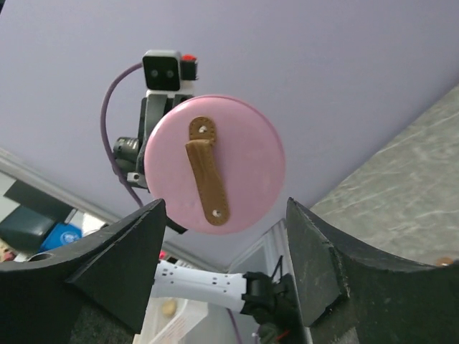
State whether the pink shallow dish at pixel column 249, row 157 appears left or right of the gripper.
Right.

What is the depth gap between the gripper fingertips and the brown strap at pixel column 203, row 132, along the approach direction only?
Roughly 0.064 m.

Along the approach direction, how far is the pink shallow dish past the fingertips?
Roughly 0.055 m.

